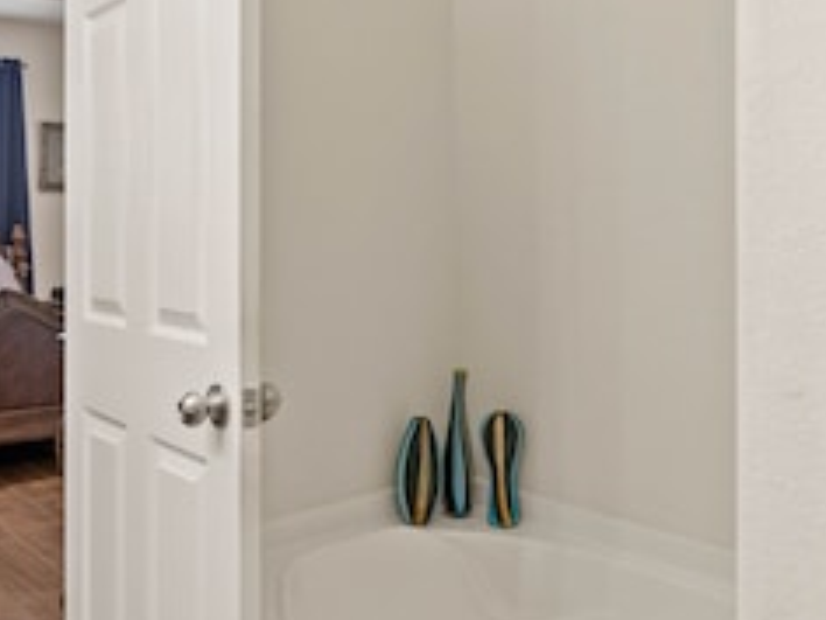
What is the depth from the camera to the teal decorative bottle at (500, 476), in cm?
229.1
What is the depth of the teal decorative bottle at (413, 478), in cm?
229.9
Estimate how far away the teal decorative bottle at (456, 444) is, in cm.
235.2
